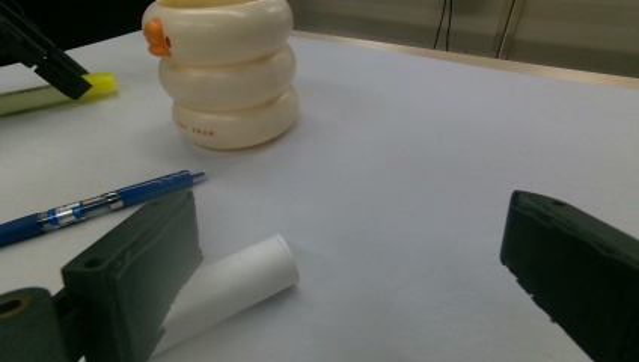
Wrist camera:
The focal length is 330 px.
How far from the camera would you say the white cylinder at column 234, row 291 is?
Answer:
13.5 centimetres
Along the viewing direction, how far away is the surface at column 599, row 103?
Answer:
28.9 centimetres
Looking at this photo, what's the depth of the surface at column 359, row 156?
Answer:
24.0 centimetres
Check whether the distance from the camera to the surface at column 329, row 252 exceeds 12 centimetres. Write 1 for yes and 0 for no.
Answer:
1
